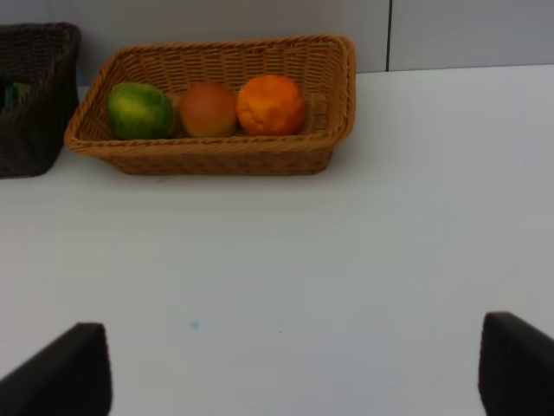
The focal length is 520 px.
How much length does the tan basket have? -> 296 millimeters
